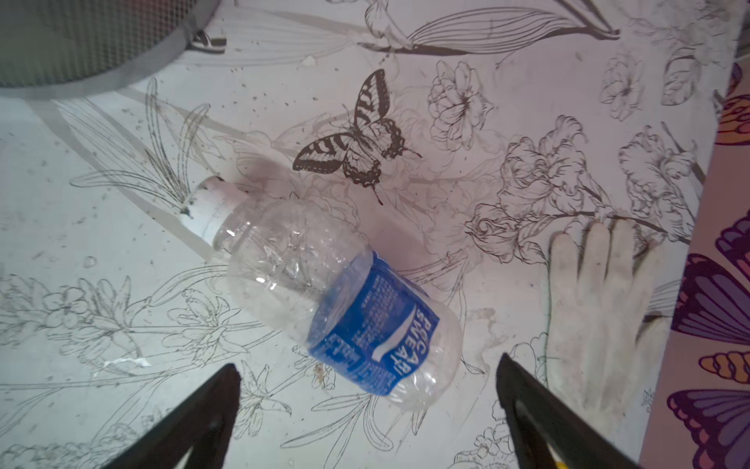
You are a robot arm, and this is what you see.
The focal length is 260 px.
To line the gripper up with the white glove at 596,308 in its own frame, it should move 20.6 cm right and 7.9 cm down.
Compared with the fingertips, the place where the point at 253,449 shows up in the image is lower.
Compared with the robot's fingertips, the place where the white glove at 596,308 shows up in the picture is higher.
